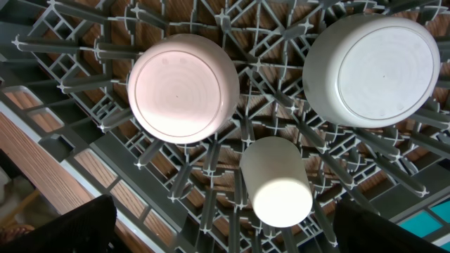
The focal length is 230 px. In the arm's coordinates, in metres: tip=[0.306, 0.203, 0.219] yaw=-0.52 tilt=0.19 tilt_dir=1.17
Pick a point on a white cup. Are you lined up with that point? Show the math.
White cup: pixel (272, 167)
Spot straight below the gripper: (228, 123)
Gap right in the picture ≈ 0.045 m
Gap up in the picture ≈ -0.040 m
Picture right, in the arm's axes = (cos(yaw), sin(yaw)) = (cos(-0.52), sin(-0.52)) = (0.868, -0.497)
Picture up, in the arm's axes = (-sin(yaw), cos(yaw)) = (0.497, 0.868)
Move = gap right * picture right + gap up * picture up = 0.045 * (0.868, -0.497) + (-0.040) * (0.497, 0.868) = (0.019, -0.057) m
Target = tip + move = (0.306, 0.203) + (0.019, -0.057) = (0.325, 0.146) m
Distance to move = sqrt(0.019^2 + (-0.057)^2) = 0.060 m
Lined up (within 0.02 m)? 0.060 >= 0.02, so no
